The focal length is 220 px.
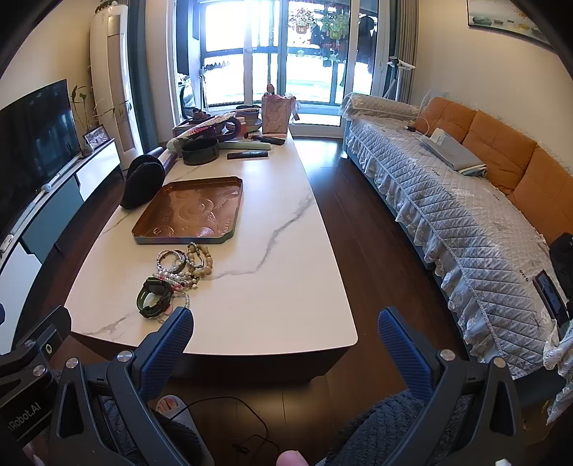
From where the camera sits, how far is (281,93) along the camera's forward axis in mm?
1961

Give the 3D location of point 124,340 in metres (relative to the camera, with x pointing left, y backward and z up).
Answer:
(0.266, -0.268, -0.160)

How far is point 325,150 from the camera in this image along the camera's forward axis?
6.283ft

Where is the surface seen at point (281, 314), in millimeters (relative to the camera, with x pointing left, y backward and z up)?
(5, -329, -109)

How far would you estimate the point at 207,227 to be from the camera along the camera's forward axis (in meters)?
0.470

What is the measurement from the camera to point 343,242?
3.382 feet

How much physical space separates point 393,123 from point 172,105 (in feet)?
6.863

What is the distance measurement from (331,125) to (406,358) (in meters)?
2.582

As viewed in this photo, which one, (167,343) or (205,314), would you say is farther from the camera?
(205,314)

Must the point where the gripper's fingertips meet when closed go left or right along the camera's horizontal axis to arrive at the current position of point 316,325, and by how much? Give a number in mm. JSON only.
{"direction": "right", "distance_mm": 47}

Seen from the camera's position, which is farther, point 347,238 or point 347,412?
point 347,238

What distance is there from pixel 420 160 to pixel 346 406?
108.0cm

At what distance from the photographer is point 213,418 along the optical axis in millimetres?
487

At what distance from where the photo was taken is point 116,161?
1.369m

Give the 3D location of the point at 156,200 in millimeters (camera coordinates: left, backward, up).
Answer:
(364, -539, 123)

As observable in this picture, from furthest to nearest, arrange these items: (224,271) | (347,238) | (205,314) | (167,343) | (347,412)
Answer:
(347,238), (347,412), (224,271), (205,314), (167,343)

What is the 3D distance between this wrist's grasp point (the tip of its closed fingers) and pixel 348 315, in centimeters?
23.6

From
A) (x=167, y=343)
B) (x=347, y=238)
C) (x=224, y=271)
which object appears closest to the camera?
(x=167, y=343)

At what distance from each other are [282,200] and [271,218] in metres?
0.077

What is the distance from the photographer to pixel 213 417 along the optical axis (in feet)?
1.608

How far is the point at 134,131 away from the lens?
4.857ft

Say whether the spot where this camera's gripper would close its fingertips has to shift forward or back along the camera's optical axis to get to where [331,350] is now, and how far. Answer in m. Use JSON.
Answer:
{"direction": "forward", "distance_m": 0.161}

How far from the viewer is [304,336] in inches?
11.95

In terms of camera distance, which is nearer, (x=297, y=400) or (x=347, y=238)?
(x=297, y=400)

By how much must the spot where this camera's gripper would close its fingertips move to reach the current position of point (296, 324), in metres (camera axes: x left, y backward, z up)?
(-0.016, -0.189, -0.085)

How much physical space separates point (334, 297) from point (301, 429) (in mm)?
473

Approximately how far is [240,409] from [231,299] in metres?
0.446
